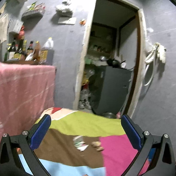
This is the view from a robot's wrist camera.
The distance from the camera to the spot at (107,126) is 359 mm.
Between the spot at (19,131) and the colourful patchwork cloth at pixel (84,124), the one closer to the camera is the spot at (19,131).
The photo places the spot at (27,34) at a depth of 566 mm.
In camera coordinates, the spot at (100,82) has a depth of 1301 mm.
From the viewpoint of this photo, the spot at (137,78) is 895 mm away.
Relative to the camera, the spot at (71,128) sits at a depth of 315 mm.
